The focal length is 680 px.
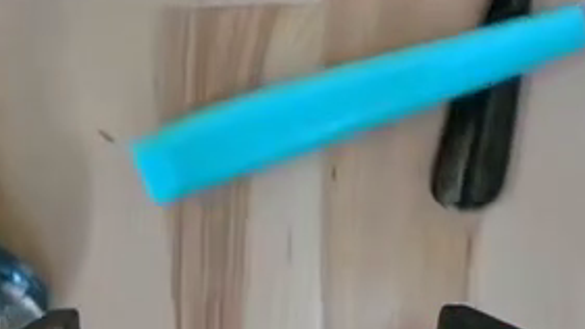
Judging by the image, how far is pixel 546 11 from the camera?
0.565 feet

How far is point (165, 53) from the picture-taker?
0.571 ft

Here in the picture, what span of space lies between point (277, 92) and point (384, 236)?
53 mm

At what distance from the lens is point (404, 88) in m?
0.166

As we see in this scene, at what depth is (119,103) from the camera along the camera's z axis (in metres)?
0.178

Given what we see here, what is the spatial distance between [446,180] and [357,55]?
0.041m

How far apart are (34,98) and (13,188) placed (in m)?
0.028

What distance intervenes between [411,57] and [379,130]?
0.024 m

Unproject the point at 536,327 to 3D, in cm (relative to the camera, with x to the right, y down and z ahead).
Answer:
(7.0, 4.8, 20.3)

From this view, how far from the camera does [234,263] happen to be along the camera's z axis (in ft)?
0.638

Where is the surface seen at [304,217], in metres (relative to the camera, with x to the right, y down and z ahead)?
(0.003, 0.015, 0.190)

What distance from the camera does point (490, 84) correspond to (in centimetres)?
17.2

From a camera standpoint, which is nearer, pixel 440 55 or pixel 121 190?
pixel 440 55

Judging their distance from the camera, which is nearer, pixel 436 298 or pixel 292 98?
pixel 292 98

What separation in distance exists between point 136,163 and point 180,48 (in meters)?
0.034

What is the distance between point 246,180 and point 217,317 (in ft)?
0.149

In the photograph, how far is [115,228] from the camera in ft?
0.623

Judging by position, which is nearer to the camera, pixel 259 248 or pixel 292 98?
pixel 292 98

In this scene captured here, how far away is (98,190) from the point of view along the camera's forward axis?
18.6cm

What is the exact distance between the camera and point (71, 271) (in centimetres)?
19.4

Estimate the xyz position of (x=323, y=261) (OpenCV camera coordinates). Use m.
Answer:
(0.008, 0.028, 0.195)
